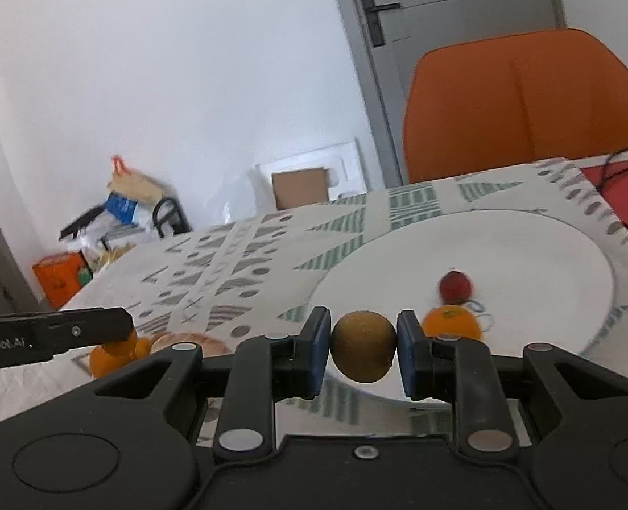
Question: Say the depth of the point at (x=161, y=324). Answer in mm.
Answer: Maybe 402 mm.

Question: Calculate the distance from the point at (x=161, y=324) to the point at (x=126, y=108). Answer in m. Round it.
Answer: Somewhere around 1.80 m.

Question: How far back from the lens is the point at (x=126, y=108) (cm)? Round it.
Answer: The point at (x=126, y=108) sits about 184 cm away.

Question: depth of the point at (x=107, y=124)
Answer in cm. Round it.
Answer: About 190 cm from the camera.

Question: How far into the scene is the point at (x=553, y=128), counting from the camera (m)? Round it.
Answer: It's about 0.66 m away.

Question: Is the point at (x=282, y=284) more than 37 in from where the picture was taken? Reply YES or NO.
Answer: NO

